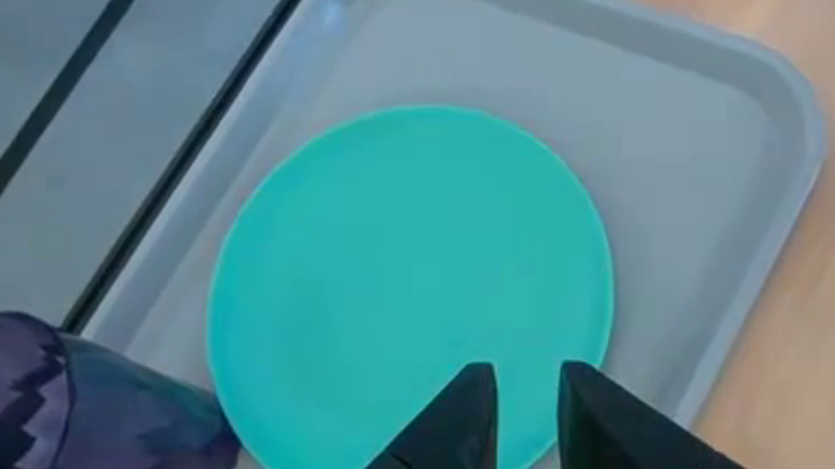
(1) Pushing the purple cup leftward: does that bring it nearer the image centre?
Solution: no
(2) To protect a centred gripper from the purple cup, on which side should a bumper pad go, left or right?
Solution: left
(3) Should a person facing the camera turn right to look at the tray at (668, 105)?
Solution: no
